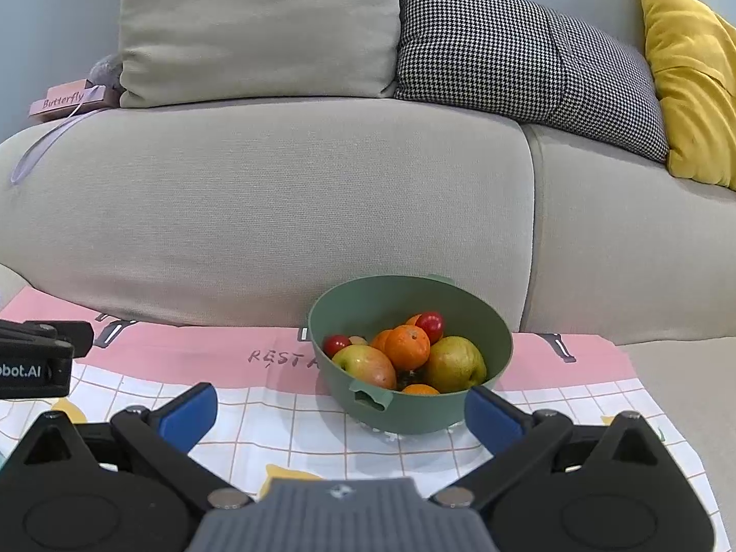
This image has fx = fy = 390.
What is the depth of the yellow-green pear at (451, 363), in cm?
38.4
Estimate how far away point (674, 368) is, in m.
0.428
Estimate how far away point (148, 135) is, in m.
0.426
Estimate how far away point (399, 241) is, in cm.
45.2
